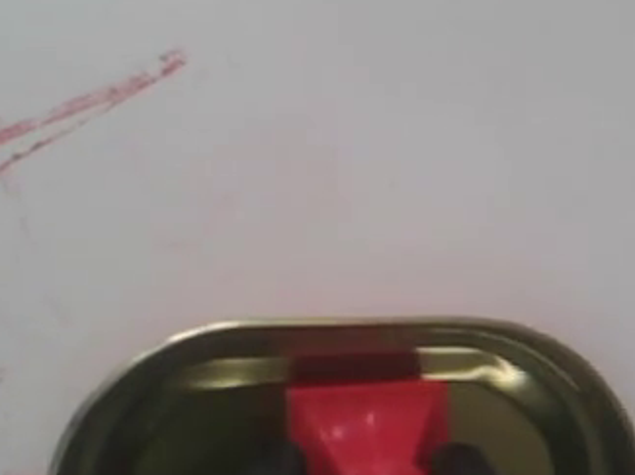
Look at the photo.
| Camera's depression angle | 81° |
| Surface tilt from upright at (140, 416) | 85° |
